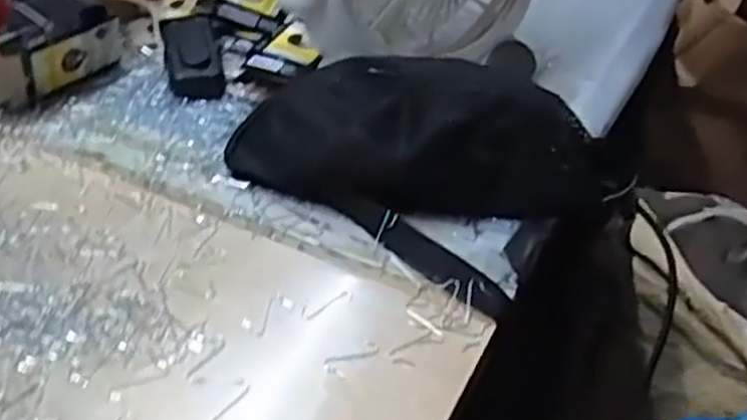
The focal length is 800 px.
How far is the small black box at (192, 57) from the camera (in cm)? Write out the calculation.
Endpoints: (185, 16), (200, 99)
Physical span ≈ 7.8 cm
Span in the image = sqrt((200 - 185)^2 + (99 - 16)^2) = 84 px
Distance = focal length * physical span / span in the image = 800 * 7.8 / 84 = 74.3 cm
